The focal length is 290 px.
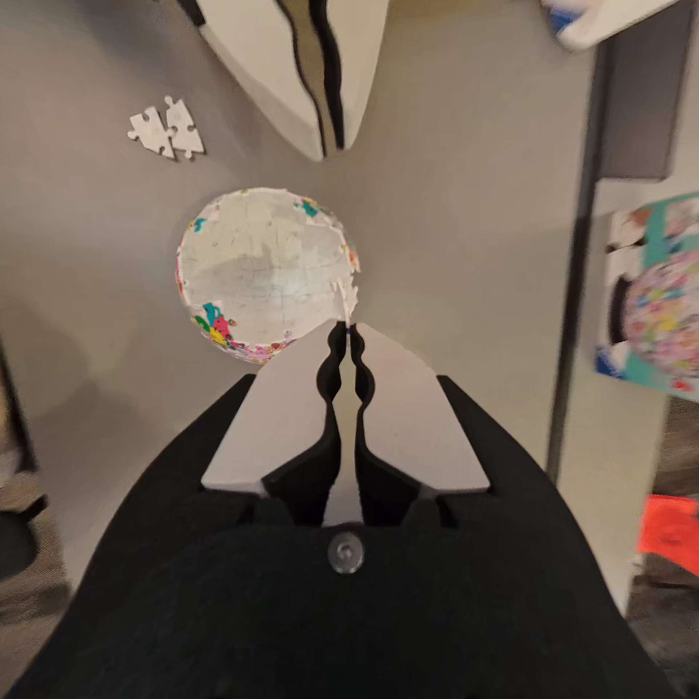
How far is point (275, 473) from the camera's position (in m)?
0.065

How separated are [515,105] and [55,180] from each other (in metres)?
0.430

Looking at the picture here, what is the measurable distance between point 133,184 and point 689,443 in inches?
85.56

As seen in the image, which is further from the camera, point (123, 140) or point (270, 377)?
point (123, 140)

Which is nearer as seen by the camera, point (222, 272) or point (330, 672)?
point (330, 672)

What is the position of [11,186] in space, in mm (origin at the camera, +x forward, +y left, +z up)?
(242, 279, 135)

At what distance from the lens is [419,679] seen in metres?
0.037

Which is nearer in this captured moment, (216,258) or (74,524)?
(216,258)

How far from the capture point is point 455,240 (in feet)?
1.026

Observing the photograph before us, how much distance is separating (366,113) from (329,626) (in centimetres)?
35.1

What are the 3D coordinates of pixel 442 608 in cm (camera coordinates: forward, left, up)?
(4.3, -1.4, -3.8)

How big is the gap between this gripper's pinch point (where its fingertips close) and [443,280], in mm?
214

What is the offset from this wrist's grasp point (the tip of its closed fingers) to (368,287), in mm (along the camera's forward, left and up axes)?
(166, -20, 55)

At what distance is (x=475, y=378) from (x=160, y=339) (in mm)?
343

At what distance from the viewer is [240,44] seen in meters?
0.092

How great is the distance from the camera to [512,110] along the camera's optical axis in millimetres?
296

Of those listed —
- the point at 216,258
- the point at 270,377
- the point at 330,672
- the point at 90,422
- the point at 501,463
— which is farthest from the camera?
the point at 90,422

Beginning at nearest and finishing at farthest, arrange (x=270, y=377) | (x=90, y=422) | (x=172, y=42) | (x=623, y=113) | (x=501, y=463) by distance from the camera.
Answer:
(x=501, y=463) < (x=270, y=377) < (x=172, y=42) < (x=90, y=422) < (x=623, y=113)

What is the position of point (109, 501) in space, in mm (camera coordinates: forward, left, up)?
(309, 253, -160)

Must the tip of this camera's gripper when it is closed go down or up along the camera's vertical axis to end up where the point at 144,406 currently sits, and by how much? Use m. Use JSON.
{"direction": "down", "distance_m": 0.067}

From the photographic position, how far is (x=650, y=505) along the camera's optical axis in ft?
4.451

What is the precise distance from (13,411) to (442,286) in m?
0.477

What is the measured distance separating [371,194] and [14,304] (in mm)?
339

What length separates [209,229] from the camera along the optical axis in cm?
17.2

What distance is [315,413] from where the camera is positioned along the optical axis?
8.0 centimetres

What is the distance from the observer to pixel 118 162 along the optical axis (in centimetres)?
25.1

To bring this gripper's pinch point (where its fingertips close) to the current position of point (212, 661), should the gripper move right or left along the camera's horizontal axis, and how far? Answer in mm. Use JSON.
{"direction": "left", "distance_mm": 18}
